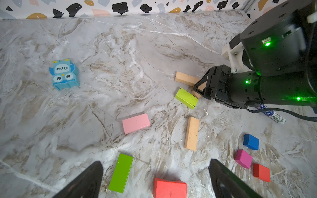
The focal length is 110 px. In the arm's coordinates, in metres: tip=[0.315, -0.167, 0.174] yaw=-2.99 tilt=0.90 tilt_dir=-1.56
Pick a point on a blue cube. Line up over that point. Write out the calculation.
Blue cube: at (251, 141)
Spot straight below the gripper: (141, 162)
Error right in the picture ~ 0.284 m
Error up in the picture ~ 0.043 m
Picture right, in the arm's axes = (cos(yaw), sin(yaw)) = (cos(-2.99), sin(-2.99)) = (-0.989, -0.151)
Picture up, in the arm's axes = (-sin(yaw), cos(yaw)) = (0.151, -0.989)
Move = error right * picture right + error up * picture up = 0.284 * (-0.989, -0.151) + 0.043 * (0.151, -0.989) = (-0.274, -0.085) m
New position = tip + move = (0.315, -0.167) + (-0.274, -0.085) = (0.041, -0.252) m
Distance to move = sqrt((-0.274)**2 + (-0.085)**2) = 0.287 m
Lined up already (within 0.02 m)? 0.287 >= 0.02, so no
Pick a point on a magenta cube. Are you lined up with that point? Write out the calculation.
Magenta cube: at (243, 158)
Spot straight below the gripper: (141, 162)
Error right in the picture ~ 0.248 m
Error up in the picture ~ 0.006 m
Picture right, in the arm's axes = (cos(yaw), sin(yaw)) = (cos(-2.99), sin(-2.99)) = (-0.989, -0.151)
Picture up, in the arm's axes = (-sin(yaw), cos(yaw)) = (0.151, -0.989)
Move = error right * picture right + error up * picture up = 0.248 * (-0.989, -0.151) + 0.006 * (0.151, -0.989) = (-0.244, -0.043) m
New position = tip + move = (0.315, -0.167) + (-0.244, -0.043) = (0.071, -0.210) m
Distance to move = sqrt((-0.244)**2 + (-0.043)**2) = 0.248 m
Lined up (within 0.02 m)? 0.248 >= 0.02, so no
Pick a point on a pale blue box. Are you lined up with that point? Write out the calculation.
Pale blue box: at (64, 74)
Spot straight below the gripper: (141, 162)
Error right in the picture ~ -0.193 m
Error up in the picture ~ 0.178 m
Picture right, in the arm's axes = (cos(yaw), sin(yaw)) = (cos(-2.99), sin(-2.99)) = (-0.989, -0.151)
Picture up, in the arm's axes = (-sin(yaw), cos(yaw)) = (0.151, -0.989)
Move = error right * picture right + error up * picture up = -0.193 * (-0.989, -0.151) + 0.178 * (0.151, -0.989) = (0.218, -0.147) m
New position = tip + move = (0.315, -0.167) + (0.218, -0.147) = (0.533, -0.314) m
Distance to move = sqrt(0.218**2 + (-0.147)**2) = 0.263 m
Lined up (within 0.02 m)? 0.263 >= 0.02, so no
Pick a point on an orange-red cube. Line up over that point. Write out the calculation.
Orange-red cube: at (261, 172)
Spot straight below the gripper: (141, 162)
Error right in the picture ~ 0.290 m
Error up in the picture ~ -0.023 m
Picture right, in the arm's axes = (cos(yaw), sin(yaw)) = (cos(-2.99), sin(-2.99)) = (-0.989, -0.151)
Picture up, in the arm's axes = (-sin(yaw), cos(yaw)) = (0.151, -0.989)
Move = error right * picture right + error up * picture up = 0.290 * (-0.989, -0.151) + (-0.023) * (0.151, -0.989) = (-0.290, -0.021) m
New position = tip + move = (0.315, -0.167) + (-0.290, -0.021) = (0.025, -0.188) m
Distance to move = sqrt((-0.290)**2 + (-0.021)**2) = 0.291 m
Lined up already (within 0.02 m)? 0.291 >= 0.02, so no
